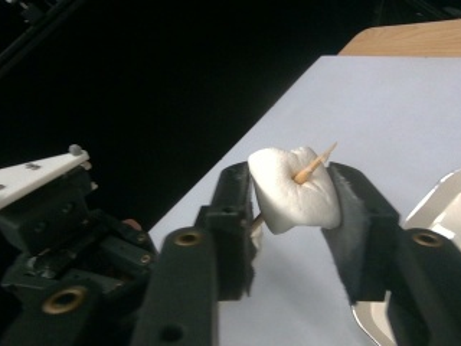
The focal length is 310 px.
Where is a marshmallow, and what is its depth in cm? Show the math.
Pixel: (294, 205)
Edge pixels: (257, 198), (329, 180)
Size in pixels = √((329 − 257)² + (198 − 180)²) = 74 px
True size ≈ 2.4 cm
Depth = focal length × true size / size in pixels = 310 × 2.4 / 74 = 10.1 cm
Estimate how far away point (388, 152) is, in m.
0.313
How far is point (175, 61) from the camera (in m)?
0.870
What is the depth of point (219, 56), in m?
0.911
